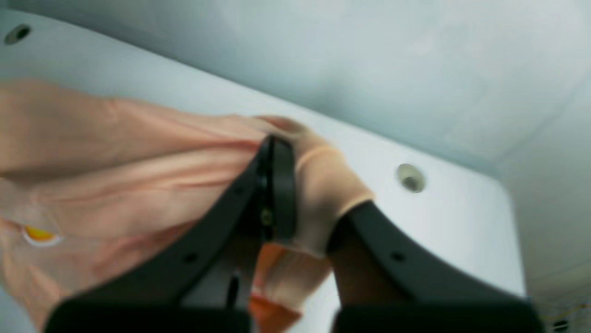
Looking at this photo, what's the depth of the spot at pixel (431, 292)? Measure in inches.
1.9 inches.
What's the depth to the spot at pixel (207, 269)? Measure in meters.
0.056 meters or so.
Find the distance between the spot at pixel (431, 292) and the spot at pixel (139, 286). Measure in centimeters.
Best guess: 5.7 centimeters.
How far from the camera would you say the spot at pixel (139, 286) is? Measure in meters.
Maybe 0.050 meters.
